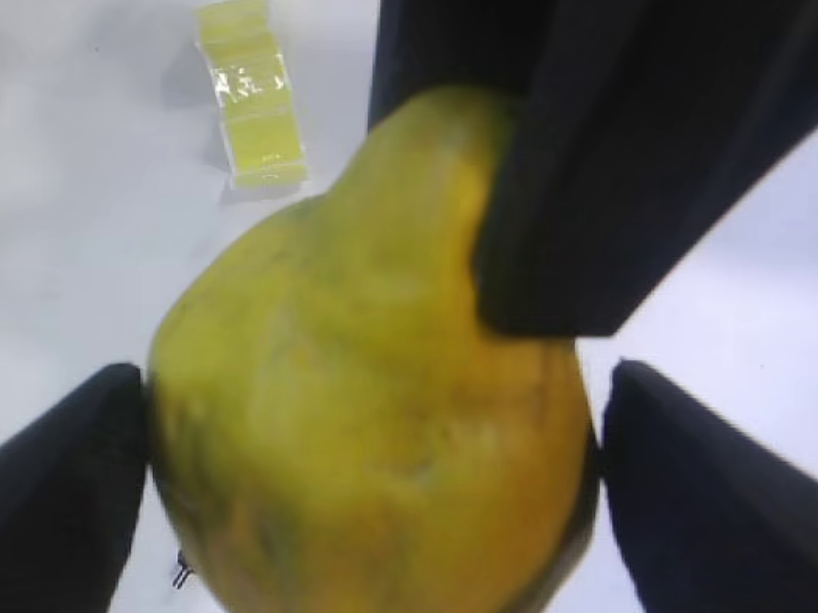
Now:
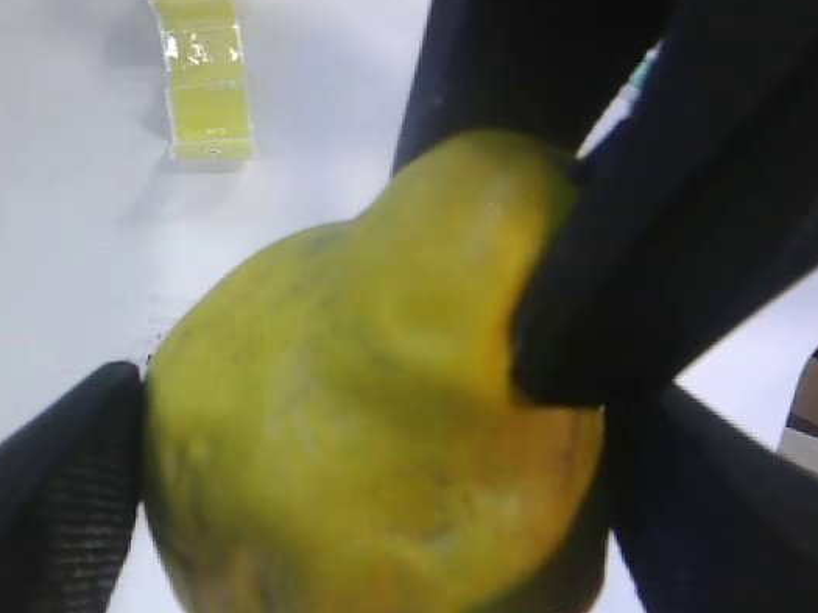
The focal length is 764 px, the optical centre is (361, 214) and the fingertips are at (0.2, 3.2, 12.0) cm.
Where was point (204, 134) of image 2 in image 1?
[261, 162]
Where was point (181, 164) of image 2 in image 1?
[241, 192]
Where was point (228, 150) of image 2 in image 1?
[283, 174]
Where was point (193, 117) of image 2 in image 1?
[249, 147]
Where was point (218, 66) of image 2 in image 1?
[267, 95]
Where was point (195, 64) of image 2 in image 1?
[245, 96]
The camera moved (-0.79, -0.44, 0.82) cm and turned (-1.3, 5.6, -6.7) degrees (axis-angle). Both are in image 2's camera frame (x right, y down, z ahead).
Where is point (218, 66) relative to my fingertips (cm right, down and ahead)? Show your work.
Match in image 1: (267, 95)
Lens distortion: small, but the parallax is too slight for a reliable depth
Depth ≈ 35.8 cm
Right of the camera = (x - centre x) × depth / focal length = (218 - 361) × 35.8 / 764 = -6.7 cm
Down from the camera = (y - centre y) × depth / focal length = (66 - 214) × 35.8 / 764 = -6.9 cm
Offset = (right, down, depth) - fingertips = (-6.7, -6.9, 35.8) - (0.2, 3.2, 12.0) = (-6.9, -10.1, 23.8) cm
Between the fingers? no
